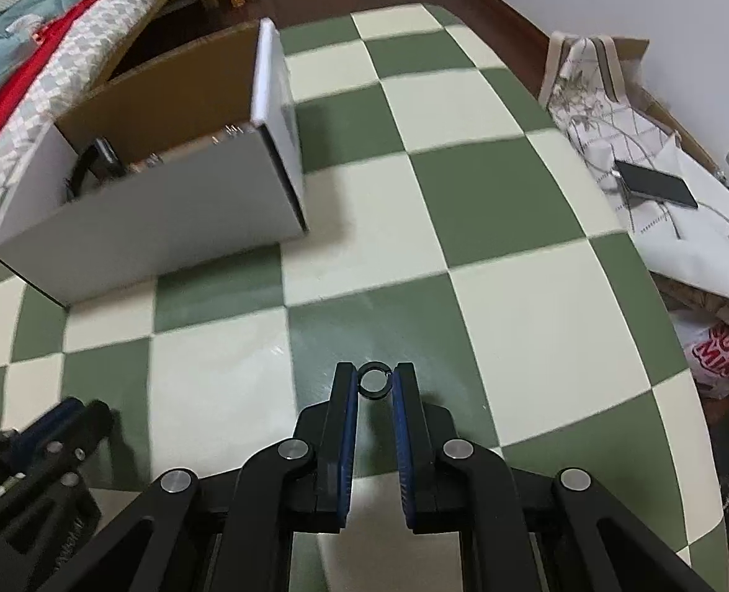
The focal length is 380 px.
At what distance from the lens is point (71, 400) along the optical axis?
0.14 m

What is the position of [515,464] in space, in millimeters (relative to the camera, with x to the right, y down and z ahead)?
(57, 65, 129)

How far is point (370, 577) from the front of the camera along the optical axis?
0.12 meters

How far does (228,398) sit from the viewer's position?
0.514 feet

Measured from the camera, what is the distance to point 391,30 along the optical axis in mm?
283

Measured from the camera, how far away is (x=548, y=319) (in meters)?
0.15

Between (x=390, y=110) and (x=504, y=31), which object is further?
(x=504, y=31)

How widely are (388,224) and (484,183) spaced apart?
2.25 inches

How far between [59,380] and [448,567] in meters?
0.23

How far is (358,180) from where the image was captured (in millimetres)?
201

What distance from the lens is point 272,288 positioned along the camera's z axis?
178mm

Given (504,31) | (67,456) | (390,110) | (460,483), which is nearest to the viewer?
(460,483)

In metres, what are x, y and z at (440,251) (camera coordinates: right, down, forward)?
(0.035, -0.020, 0.174)

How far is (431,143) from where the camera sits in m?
0.21

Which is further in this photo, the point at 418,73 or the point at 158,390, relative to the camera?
the point at 418,73

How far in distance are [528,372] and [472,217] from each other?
8.0cm

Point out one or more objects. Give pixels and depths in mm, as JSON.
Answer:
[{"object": "phone", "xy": [655, 183], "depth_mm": 445}, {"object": "table", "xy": [500, 241], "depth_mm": 173}, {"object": "box", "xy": [159, 227], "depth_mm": 159}]

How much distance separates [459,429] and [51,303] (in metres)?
0.26
